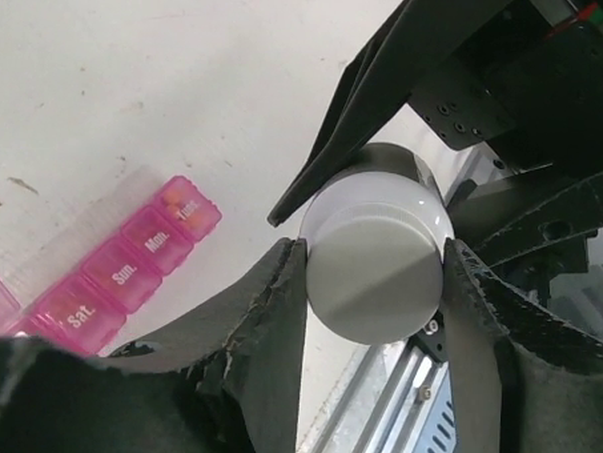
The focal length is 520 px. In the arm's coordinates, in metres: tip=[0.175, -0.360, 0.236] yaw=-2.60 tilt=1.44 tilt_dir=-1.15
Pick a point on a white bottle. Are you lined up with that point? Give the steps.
White bottle: at (374, 228)
Where the gripper would land if lowered vertically: (126, 360)
Offset right in the picture ≈ -0.009 m, after correcting for the viewing angle (in raw pixels, the point is right of the landing spot)
Offset up in the picture ≈ 0.001 m
Picture right, in the arm's axes = (cos(yaw), sin(yaw)) = (cos(-2.60), sin(-2.60)) = (-0.857, -0.516)
Picture up, in the arm's axes = (-sin(yaw), cos(yaw)) = (0.516, -0.857)
Move = offset right × picture right + offset up × picture up = -0.009 × (-0.857, -0.516) + 0.001 × (0.516, -0.857) = (0.008, 0.004) m
Target = tip + move = (0.175, -0.360) + (0.008, 0.004) = (0.183, -0.356) m
Length of the move = √(0.008² + 0.004²) = 0.009 m
Lined up (within 0.02 m)? 0.009 < 0.02, so yes
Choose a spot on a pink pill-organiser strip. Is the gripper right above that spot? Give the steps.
Pink pill-organiser strip: at (85, 308)
Where the gripper would land if lowered vertically: (126, 360)
Offset right in the picture ≈ -0.034 m
Offset up in the picture ≈ 0.018 m
Picture right, in the arm's axes = (cos(yaw), sin(yaw)) = (cos(-2.60), sin(-2.60)) = (-0.857, -0.516)
Picture up, in the arm's axes = (-sin(yaw), cos(yaw)) = (0.516, -0.857)
Move = offset right × picture right + offset up × picture up = -0.034 × (-0.857, -0.516) + 0.018 × (0.516, -0.857) = (0.038, 0.002) m
Target = tip + move = (0.175, -0.360) + (0.038, 0.002) = (0.213, -0.358) m
Length of the move = √(0.038² + 0.002²) = 0.038 m
Lined up (within 0.02 m)? 0.038 ≥ 0.02, so no
